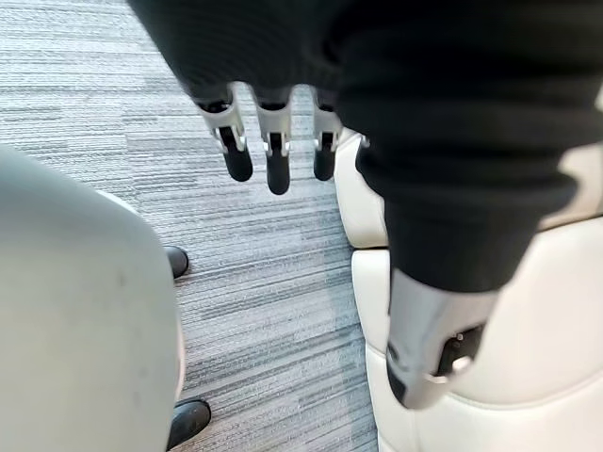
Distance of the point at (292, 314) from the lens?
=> ~63.1 cm
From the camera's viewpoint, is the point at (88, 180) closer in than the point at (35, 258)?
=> no
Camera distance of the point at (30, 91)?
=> ~48.4 cm
